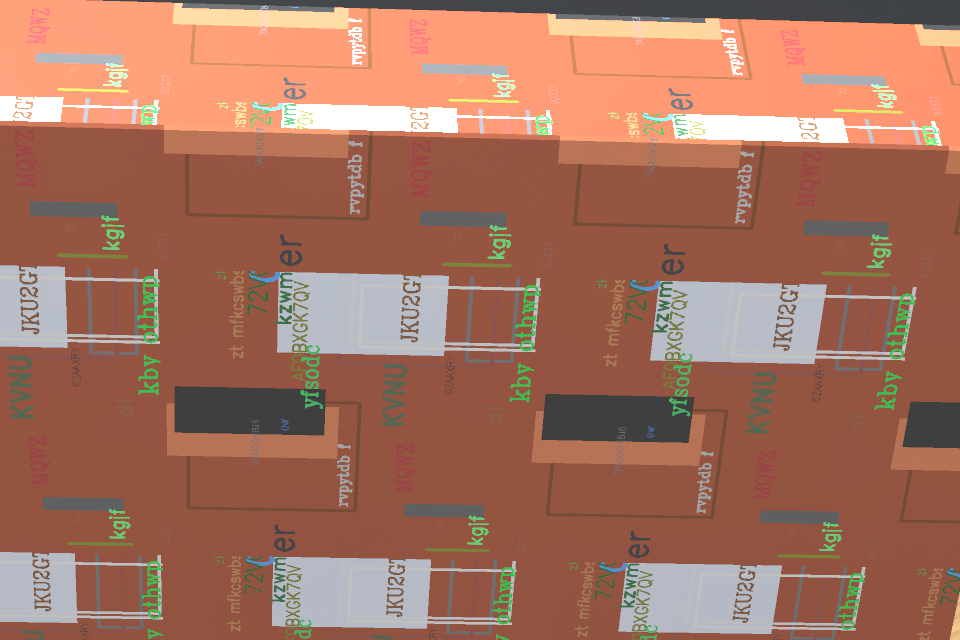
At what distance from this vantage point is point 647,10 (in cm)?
283.7

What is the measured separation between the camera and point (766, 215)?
681mm

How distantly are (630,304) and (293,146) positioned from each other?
9.0cm

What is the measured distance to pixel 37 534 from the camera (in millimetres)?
732

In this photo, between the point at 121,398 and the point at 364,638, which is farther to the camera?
the point at 364,638

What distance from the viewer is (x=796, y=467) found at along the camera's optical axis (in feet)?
2.388

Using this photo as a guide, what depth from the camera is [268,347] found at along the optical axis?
69.9 cm

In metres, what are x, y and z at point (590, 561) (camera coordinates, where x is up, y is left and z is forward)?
(-0.060, -0.028, 0.744)

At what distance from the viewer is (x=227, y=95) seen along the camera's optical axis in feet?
2.204

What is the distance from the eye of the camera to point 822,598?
2.477ft

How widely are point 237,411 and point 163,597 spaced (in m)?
0.063

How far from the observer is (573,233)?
682 mm

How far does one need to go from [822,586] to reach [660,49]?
148mm

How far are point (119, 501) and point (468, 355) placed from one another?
3.76 inches

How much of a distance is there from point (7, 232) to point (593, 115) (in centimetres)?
13.6

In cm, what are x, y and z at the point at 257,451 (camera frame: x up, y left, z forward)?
(-3.2, 5.4, 71.8)

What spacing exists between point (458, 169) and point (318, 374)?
6.7 centimetres

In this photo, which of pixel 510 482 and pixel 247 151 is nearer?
pixel 247 151

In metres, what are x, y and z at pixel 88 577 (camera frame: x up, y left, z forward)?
(-0.064, 0.097, 0.741)

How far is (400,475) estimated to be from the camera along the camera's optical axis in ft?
2.378
